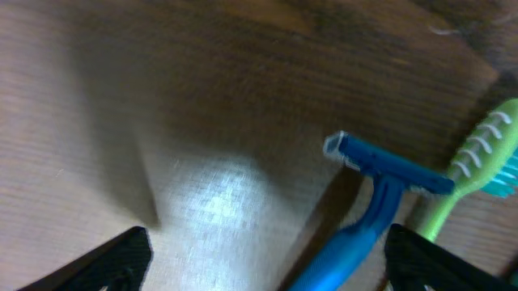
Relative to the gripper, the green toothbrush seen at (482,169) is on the right.
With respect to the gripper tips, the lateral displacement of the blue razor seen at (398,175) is 4 centimetres right.
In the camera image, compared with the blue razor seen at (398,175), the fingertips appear lower.
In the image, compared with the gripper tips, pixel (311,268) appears lower.
